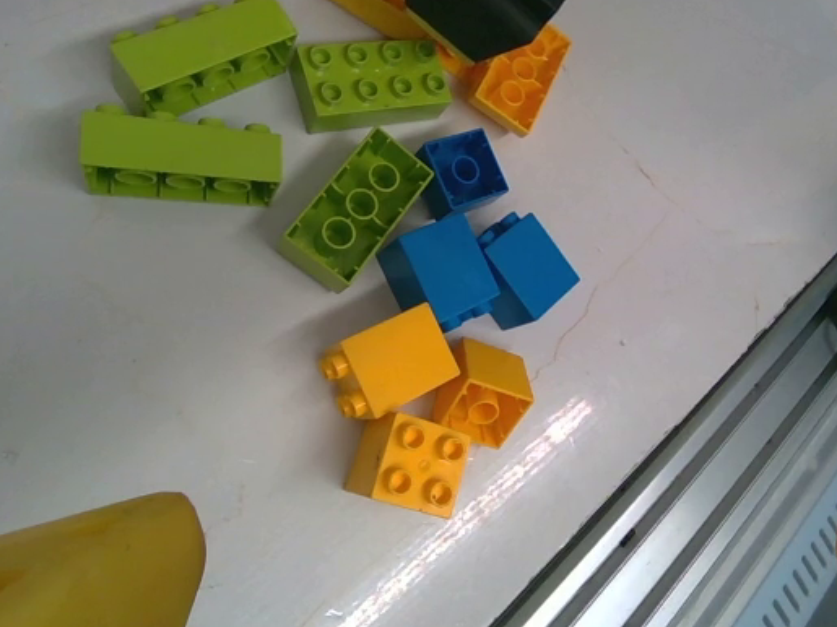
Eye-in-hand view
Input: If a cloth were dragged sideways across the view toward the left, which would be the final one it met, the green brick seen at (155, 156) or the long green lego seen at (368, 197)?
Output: the green brick
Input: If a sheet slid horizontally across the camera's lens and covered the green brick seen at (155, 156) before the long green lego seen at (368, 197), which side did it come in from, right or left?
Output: left
